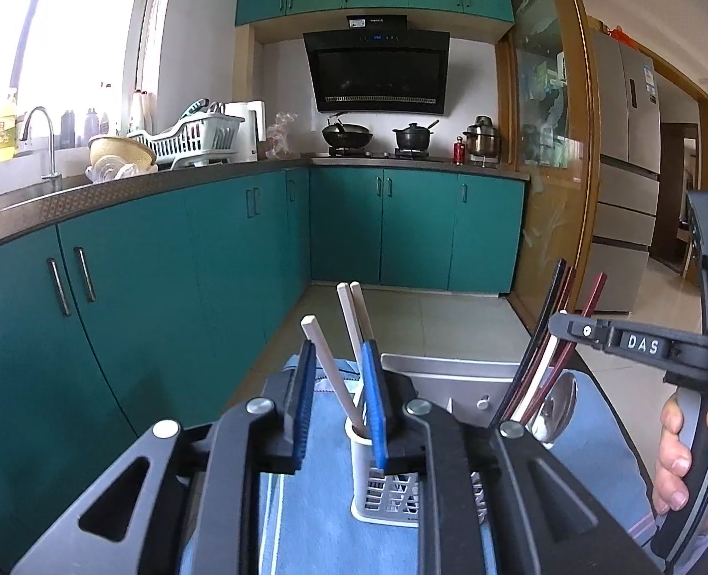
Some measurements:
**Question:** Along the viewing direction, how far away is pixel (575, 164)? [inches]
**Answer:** 39.6 in

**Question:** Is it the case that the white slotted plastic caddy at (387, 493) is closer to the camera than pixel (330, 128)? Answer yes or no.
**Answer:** Yes

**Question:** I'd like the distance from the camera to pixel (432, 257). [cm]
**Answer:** 177.3 cm

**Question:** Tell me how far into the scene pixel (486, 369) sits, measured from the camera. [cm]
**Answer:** 22.1 cm

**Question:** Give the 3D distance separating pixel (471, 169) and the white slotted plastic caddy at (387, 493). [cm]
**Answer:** 168.8 cm

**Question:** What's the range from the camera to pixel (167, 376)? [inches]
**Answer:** 24.5 in

